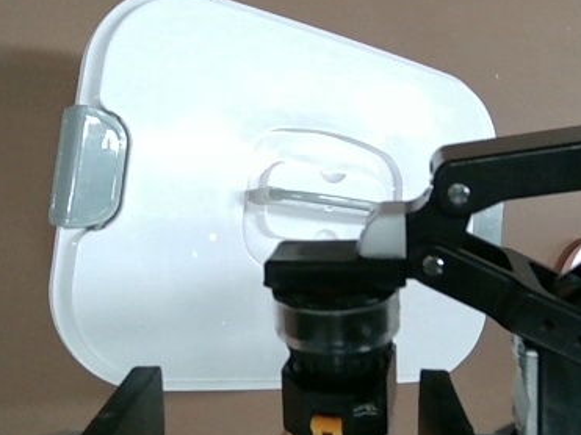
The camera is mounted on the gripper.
> If I wanted my jaws lined up with the orange switch @ (329, 407), how far would I slide sideways? Reply in plain English.
The sideways correction needed to align the end effector with the orange switch @ (329, 407) is 1.1 centimetres to the right.
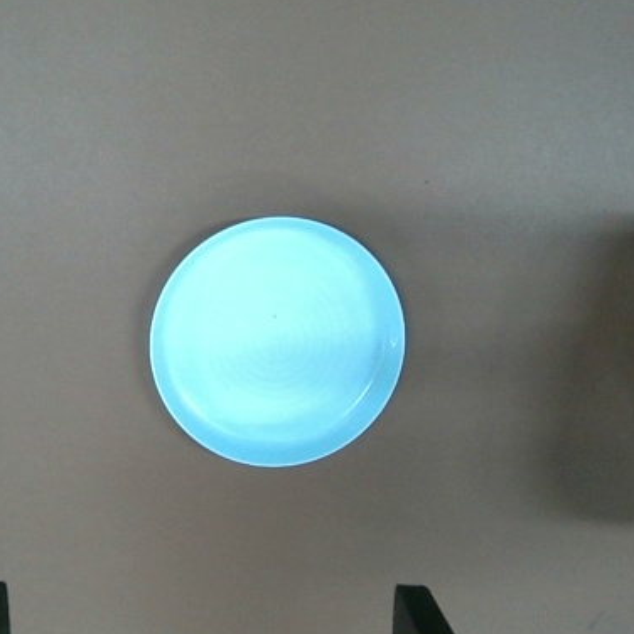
> If I wanted my jaws lined up with the round disc, how far would I slide sideways? Reply in plain English.
The sideways correction needed to align the end effector with the round disc is 3.7 centimetres to the right.
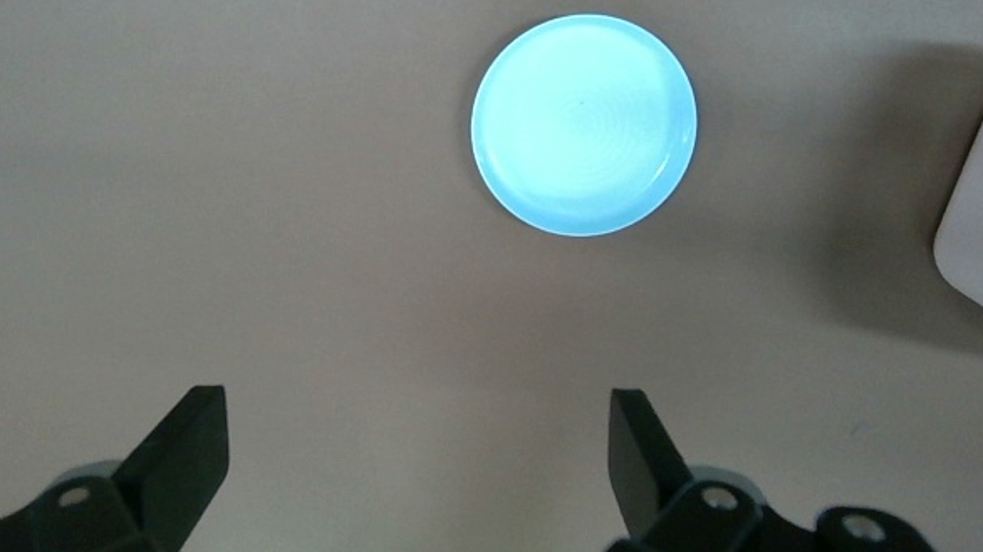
> If I wanted my jaws lined up with the light blue plate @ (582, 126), how far would I slide sideways? Reply in plain English.
The sideways correction needed to align the end effector with the light blue plate is 11.5 centimetres to the right.
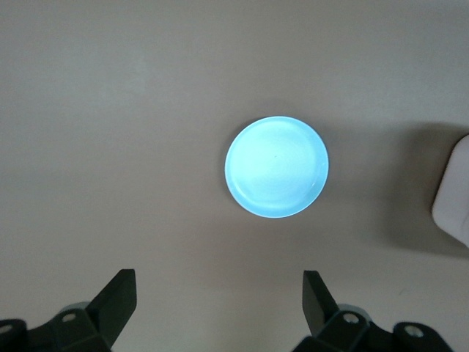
> If I wanted my jaws lined up with the blue plate @ (276, 167), how far would I slide sideways? Reply in plain English.
The sideways correction needed to align the end effector with the blue plate @ (276, 167) is 8.3 centimetres to the right.
